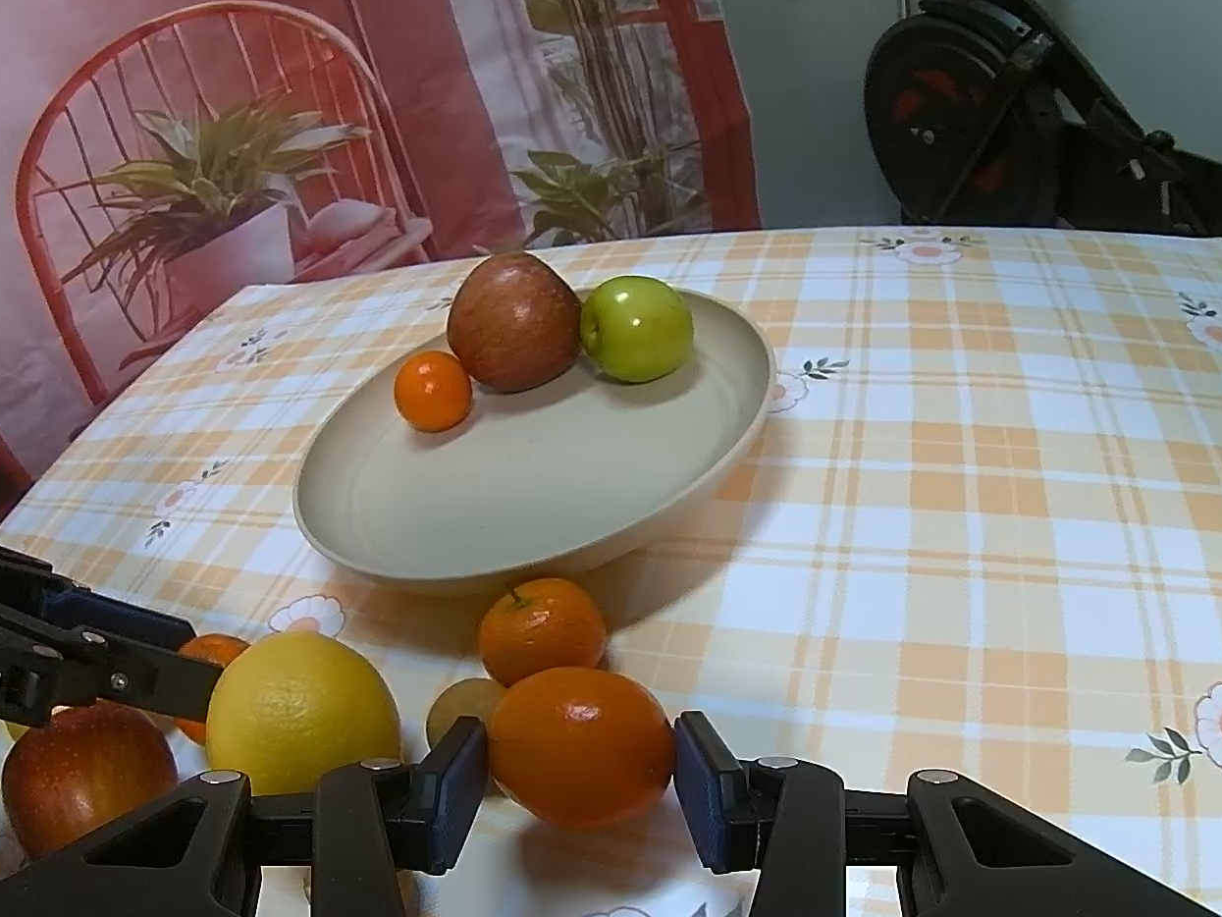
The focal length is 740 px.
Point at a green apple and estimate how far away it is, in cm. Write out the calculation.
Position in the image: (638, 326)
Endpoints: (580, 329), (693, 329)
Apparent span = 693 - 580 = 113 px
True span ≈ 4.7 cm
Distance from the camera = focal length * true span / apparent span = 740 * 4.7 / 113 = 30.8 cm
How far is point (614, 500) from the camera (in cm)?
26.1
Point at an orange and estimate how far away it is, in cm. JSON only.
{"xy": [577, 742], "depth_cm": 13.0}
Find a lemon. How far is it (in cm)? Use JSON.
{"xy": [299, 707], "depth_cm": 17.1}
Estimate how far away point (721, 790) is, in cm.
10.2
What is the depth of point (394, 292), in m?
0.502
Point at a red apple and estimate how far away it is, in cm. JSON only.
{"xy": [81, 770], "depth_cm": 17.0}
